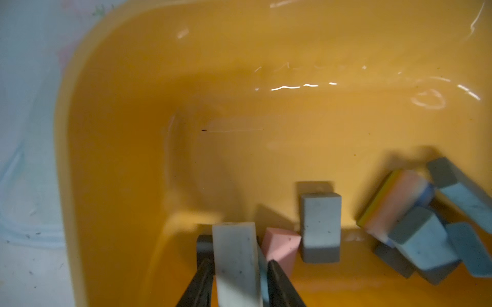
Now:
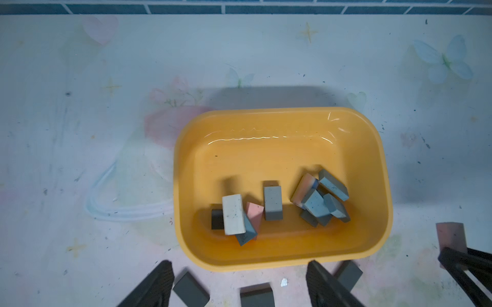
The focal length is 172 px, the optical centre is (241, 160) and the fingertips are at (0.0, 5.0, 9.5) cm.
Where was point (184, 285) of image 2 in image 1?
out of view
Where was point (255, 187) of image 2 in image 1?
[285, 197]
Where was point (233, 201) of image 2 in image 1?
[236, 241]
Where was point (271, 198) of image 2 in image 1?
[318, 221]
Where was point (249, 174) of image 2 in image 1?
[273, 169]
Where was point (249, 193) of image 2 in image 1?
[272, 208]
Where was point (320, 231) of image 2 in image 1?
[416, 283]
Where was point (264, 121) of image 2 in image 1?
[309, 40]
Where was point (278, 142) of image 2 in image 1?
[341, 96]
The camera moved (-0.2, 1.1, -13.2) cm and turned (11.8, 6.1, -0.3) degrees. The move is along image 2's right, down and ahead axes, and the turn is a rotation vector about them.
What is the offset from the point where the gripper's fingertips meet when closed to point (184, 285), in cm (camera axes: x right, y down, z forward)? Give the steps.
In image 1: out of view, so can't triangulate
Estimated depth ≈ 22.4 cm
Right of the camera ≈ -7.4 cm
Down from the camera ≈ 15.2 cm
Offset = (right, down, depth) - fingertips = (-7.4, 15.2, 22.4) - (0.0, 5.0, 9.5) = (-7.4, 10.2, 12.9) cm
Between the fingers? no
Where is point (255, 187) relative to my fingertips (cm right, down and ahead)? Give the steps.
In image 1: (285, 197)
Lens distortion: small
Corrected for the turn = (285, 197) rotated by (-11.8, -6.1, 0.3) degrees = (268, 235)
Shift in y = 235 - 187 = 48 px
Pixels from centre = 235 - 160 = 75 px
Depth = (focal length * move down - pixels from centre * move ahead) / shift = (172 * 1.1 - 75 * (-13.2)) / 48 = (189.2 - (-990)) / 48 = 1179.2 / 48 = 24.6 cm
Right of the camera ≈ 2.0 cm
Down from the camera ≈ 3.6 cm
Offset = (right, down, depth) - fingertips = (2.0, 3.6, 24.6) - (0.0, 5.0, 9.5) = (2.0, -1.4, 15.1) cm
Between the fingers? no
